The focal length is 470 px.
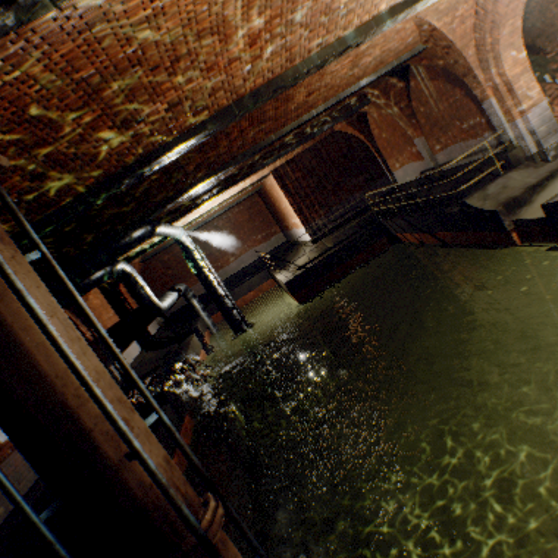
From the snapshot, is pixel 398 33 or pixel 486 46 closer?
pixel 398 33

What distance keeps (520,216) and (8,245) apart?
10.8 meters

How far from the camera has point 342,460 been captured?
50.2ft

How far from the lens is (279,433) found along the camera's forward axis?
62.3 ft

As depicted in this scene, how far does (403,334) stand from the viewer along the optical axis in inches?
797

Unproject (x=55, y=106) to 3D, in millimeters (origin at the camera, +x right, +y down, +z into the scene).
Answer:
(-2209, -1713, 4802)

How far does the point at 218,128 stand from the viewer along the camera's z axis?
734 centimetres

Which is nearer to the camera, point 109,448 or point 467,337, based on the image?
point 109,448

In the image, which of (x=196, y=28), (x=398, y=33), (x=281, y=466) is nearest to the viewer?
(x=196, y=28)

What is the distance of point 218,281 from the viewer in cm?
2189

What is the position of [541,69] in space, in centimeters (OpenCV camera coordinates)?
(895, -711, 1556)

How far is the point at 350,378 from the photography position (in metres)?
19.7

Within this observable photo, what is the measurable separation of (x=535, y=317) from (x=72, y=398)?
40.9 feet

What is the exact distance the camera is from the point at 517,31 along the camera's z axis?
1153cm

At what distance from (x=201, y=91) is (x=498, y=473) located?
10664mm

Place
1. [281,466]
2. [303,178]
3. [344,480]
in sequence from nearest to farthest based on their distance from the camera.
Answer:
[344,480]
[281,466]
[303,178]

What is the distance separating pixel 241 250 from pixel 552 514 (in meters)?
25.2

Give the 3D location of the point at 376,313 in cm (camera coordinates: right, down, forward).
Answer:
(439, 154, 2067)

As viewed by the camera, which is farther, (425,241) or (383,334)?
(383,334)

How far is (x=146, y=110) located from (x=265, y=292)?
80.0 ft

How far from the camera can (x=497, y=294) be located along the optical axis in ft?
46.6

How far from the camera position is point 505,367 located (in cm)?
1376

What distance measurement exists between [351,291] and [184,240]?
7910 millimetres
